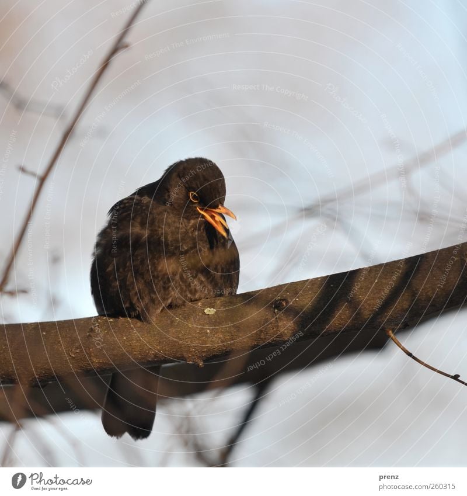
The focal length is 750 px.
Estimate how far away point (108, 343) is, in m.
0.482
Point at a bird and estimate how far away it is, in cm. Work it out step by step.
Pixel: (160, 269)
Edges: (111, 435), (198, 157)
Size in pixels = √((198 - 111)² + (435 - 157)²) = 291 px
True size ≈ 21.0 cm
Distance from the camera = focal length · true size / size in pixels = 750 · 21.0 / 291 = 54.1 cm
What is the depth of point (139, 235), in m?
0.538
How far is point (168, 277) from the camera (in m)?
0.534
